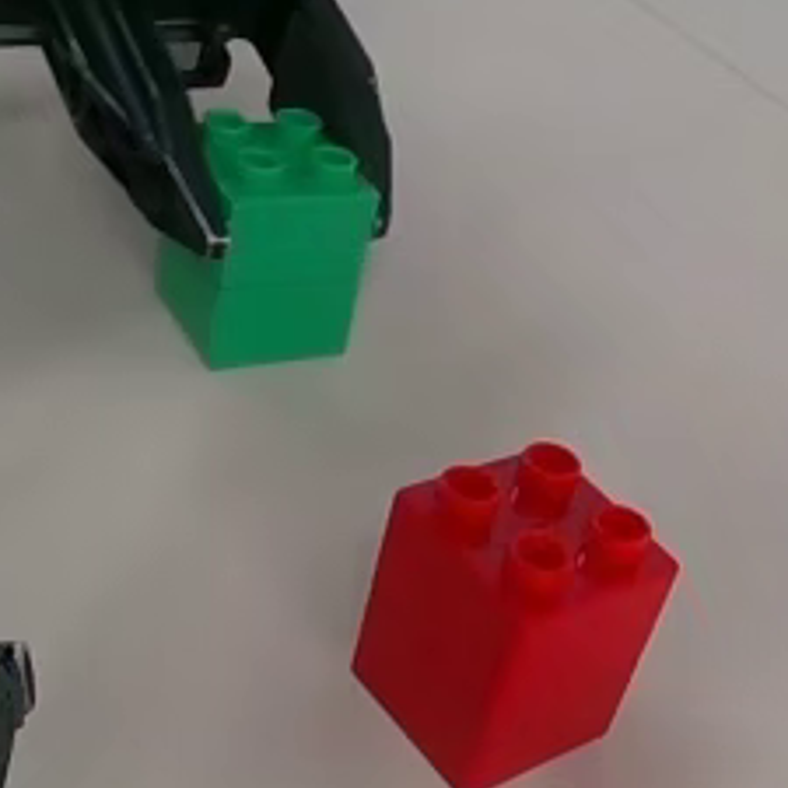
Determine the physical width of the red cube seen at (520,586). Reply in plain English.
Answer:
The real-world width of the red cube seen at (520,586) is close to 4.9 cm.
How much distance lies between the green cube seen at (278,299) and the red cube seen at (520,586), point to point? Reply in plain English.
Answer:
Going straight from the green cube seen at (278,299) to the red cube seen at (520,586) covers 10.7 cm.
